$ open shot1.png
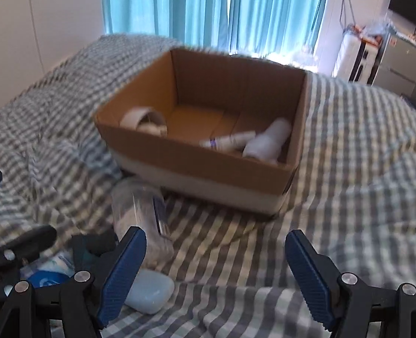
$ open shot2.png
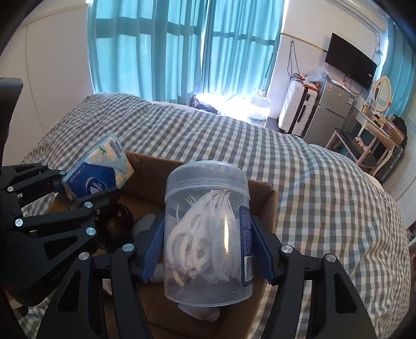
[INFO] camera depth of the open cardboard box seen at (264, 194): 0.13 m
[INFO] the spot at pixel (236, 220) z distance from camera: 0.09 m
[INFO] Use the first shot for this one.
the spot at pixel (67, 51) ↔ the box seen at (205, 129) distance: 0.74 m
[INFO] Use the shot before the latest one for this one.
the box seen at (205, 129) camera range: 0.36 m
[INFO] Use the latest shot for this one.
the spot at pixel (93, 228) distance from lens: 0.08 m
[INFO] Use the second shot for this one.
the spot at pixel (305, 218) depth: 0.19 m
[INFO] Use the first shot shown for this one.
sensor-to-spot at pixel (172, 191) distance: 0.28 m
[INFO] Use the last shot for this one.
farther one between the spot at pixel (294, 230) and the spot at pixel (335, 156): The spot at pixel (335, 156)
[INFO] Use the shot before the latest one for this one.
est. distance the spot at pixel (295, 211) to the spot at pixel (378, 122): 0.22 m
